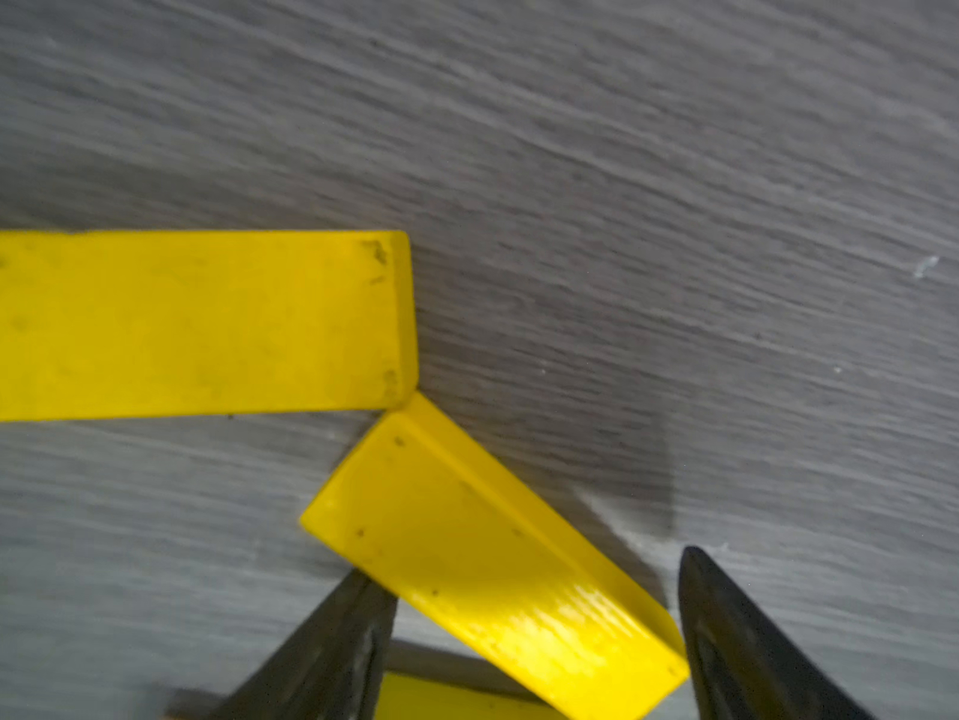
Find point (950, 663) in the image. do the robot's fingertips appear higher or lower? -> higher
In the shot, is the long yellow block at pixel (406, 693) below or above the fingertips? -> below
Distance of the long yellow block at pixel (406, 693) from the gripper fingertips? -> 0.043 m
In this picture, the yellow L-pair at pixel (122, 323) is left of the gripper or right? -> left
